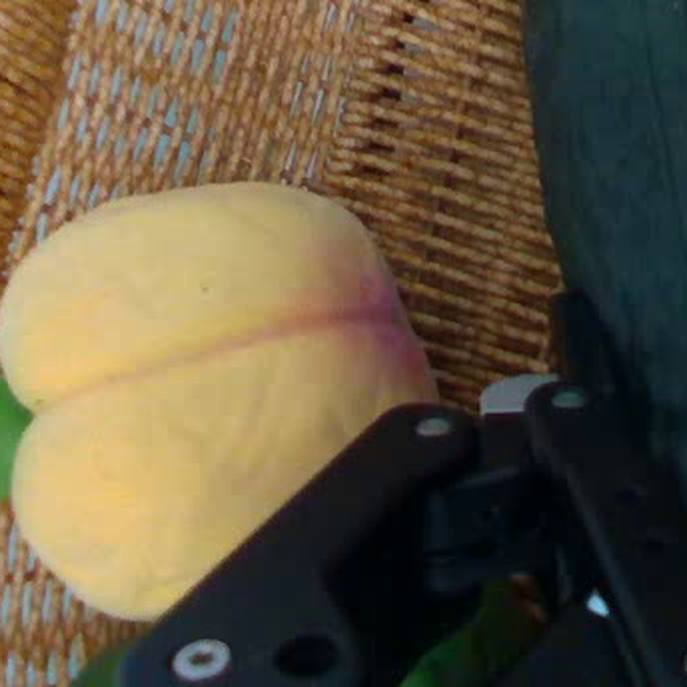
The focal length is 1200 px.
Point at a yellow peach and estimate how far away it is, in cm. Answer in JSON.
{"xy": [198, 384], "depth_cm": 19.2}
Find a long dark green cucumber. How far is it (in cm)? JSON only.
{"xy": [640, 104], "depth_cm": 18.1}
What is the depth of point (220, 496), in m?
0.189
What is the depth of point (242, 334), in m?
0.195
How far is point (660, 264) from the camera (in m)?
0.178
